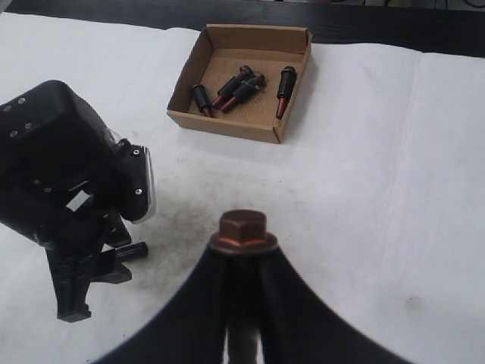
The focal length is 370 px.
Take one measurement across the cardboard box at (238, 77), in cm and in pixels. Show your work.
Real size ~ 15.9 cm
Edges: (229, 135), (248, 24)
Size in the image = sqrt((248 - 229)**2 + (135 - 24)**2) = 113 px
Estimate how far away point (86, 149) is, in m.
0.268
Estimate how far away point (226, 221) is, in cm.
10.9
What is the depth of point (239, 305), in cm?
10.5
